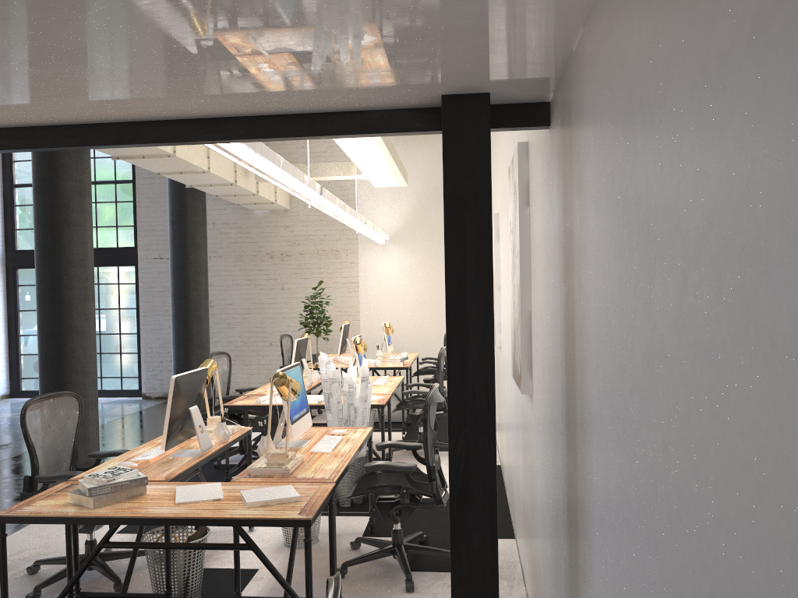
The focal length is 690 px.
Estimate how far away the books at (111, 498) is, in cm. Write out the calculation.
Opposite edges: (67, 496), (146, 492)
Real size: about 36.2 cm
Size in the image = sqrt((146 - 67)^2 + (496 - 492)^2) = 79 px
Depth = focal length * real size / size in the image = 690 * 36.2 / 79 = 316.2 cm
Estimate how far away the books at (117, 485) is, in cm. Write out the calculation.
Opposite edges: (79, 489), (147, 477)
Real size: about 31.7 cm
Size in the image = sqrt((147 - 79)^2 + (489 - 477)^2) = 69 px
Depth = focal length * real size / size in the image = 690 * 31.7 / 69 = 317.0 cm
